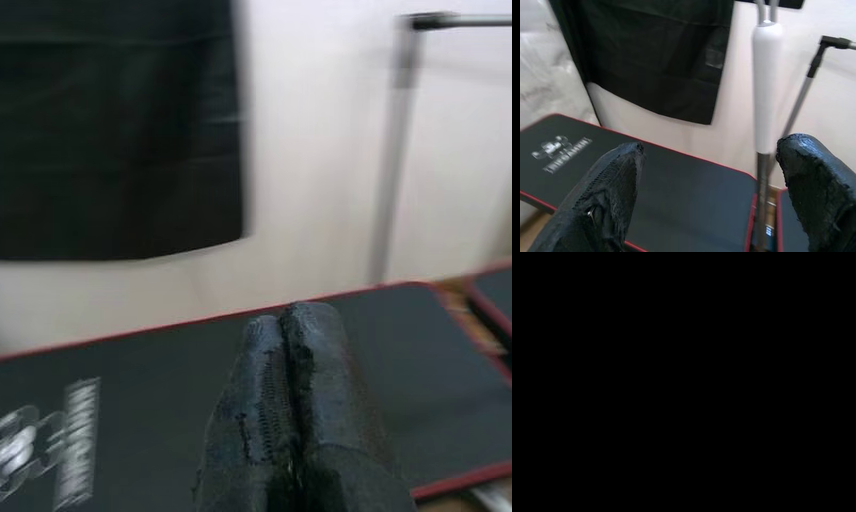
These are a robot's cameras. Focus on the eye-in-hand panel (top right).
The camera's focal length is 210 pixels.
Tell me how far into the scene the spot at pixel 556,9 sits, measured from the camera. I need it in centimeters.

82.7 centimeters

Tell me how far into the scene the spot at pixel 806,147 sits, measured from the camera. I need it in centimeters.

7.9 centimeters

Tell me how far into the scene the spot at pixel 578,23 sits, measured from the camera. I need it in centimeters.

88.0 centimeters

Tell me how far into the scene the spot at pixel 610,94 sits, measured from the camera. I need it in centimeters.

104.9 centimeters

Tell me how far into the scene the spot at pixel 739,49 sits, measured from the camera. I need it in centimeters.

74.1 centimeters

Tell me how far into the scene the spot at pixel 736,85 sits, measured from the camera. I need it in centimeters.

81.3 centimeters

